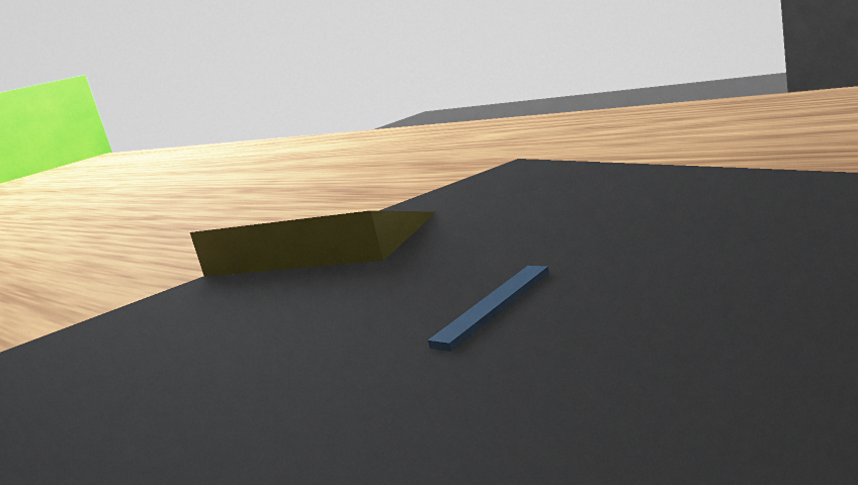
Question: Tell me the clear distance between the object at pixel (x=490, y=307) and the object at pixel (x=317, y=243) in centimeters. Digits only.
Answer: 9.0

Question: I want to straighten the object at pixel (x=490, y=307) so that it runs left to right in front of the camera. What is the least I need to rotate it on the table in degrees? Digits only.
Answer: 52

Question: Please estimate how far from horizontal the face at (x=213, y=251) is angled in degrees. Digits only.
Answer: 90

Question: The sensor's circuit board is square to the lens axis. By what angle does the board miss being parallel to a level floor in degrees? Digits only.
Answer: 74

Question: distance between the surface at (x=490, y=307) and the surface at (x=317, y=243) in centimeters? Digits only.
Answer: 13.7

